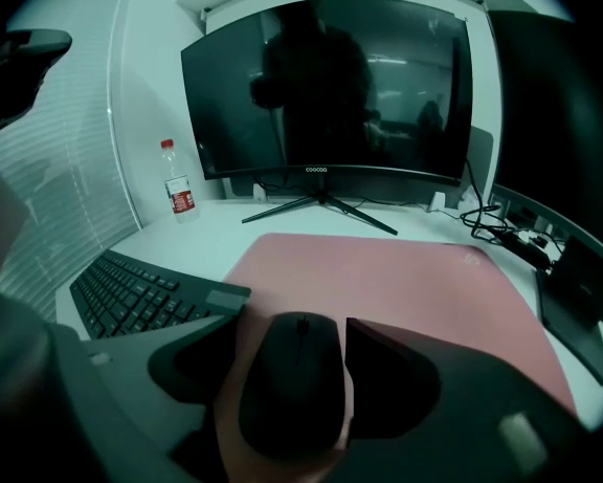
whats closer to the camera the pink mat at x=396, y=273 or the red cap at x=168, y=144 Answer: the pink mat
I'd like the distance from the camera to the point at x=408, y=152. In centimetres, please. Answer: about 24.2 centimetres
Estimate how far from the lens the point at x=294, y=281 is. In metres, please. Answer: about 0.189 metres
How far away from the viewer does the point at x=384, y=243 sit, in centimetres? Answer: about 24.7 centimetres
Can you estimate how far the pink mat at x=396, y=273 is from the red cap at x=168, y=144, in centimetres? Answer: about 53.7 centimetres
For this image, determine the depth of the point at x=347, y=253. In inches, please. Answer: about 9.1 inches
